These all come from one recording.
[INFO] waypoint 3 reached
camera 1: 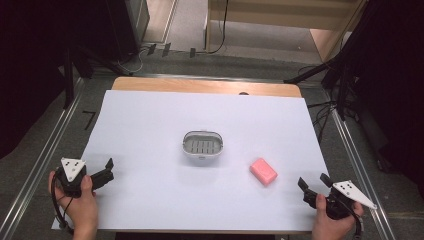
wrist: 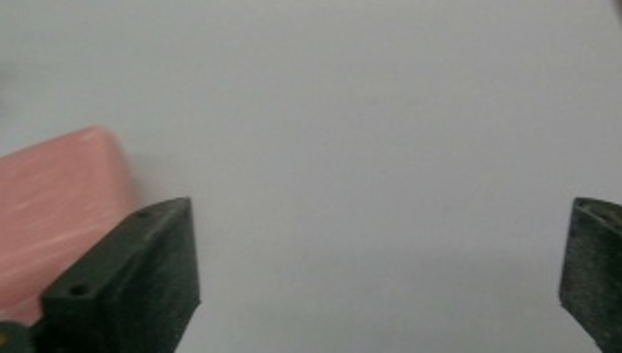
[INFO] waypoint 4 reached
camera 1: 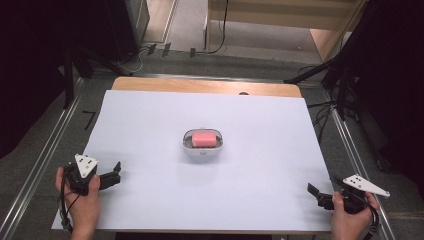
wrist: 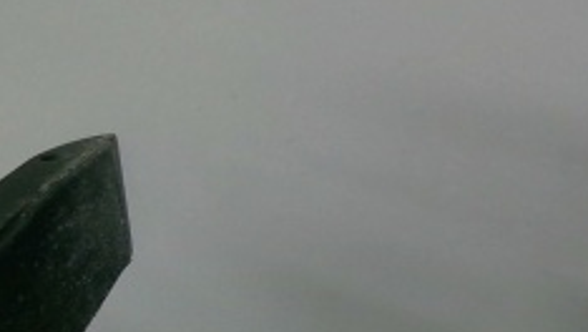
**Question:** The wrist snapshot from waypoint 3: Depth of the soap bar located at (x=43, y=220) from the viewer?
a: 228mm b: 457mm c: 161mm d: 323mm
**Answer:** c

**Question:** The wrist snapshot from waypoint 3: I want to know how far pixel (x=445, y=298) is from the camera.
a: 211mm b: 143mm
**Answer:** b

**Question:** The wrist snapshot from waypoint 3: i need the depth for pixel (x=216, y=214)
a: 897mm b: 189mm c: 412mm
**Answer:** b

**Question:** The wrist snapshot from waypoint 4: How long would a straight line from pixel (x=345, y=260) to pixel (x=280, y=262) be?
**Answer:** 16mm

